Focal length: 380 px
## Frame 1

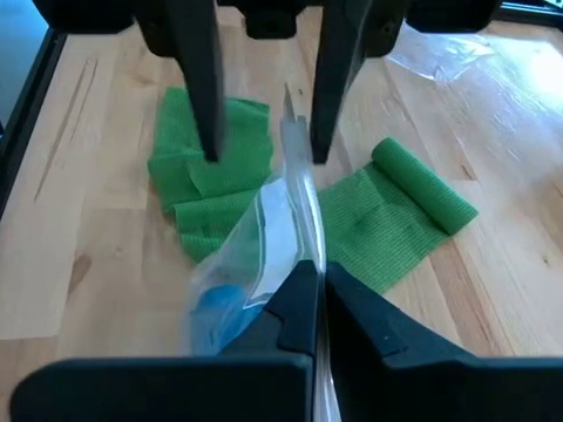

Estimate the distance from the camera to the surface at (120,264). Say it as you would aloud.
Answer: ten inches
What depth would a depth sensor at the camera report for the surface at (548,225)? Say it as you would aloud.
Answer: fourteen inches
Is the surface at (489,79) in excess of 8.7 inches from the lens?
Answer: yes
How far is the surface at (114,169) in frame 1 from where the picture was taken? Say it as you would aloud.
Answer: twelve inches
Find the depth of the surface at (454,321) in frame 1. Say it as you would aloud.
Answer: eleven inches
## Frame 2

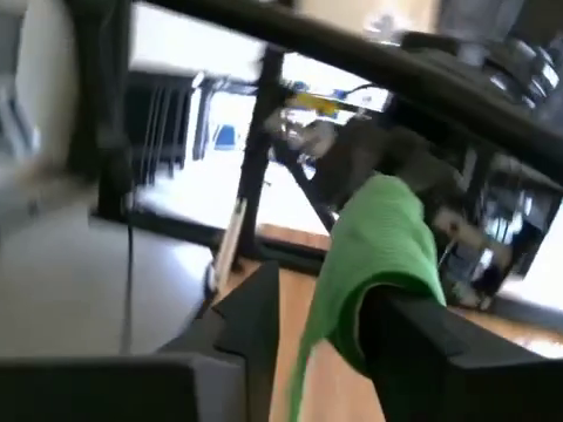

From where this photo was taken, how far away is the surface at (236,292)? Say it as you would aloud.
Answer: three inches
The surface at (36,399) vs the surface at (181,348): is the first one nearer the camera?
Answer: yes
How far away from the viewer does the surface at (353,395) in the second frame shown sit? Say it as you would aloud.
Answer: sixteen inches
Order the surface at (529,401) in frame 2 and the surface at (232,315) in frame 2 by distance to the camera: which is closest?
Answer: the surface at (529,401) in frame 2
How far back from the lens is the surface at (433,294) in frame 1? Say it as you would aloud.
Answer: eleven inches
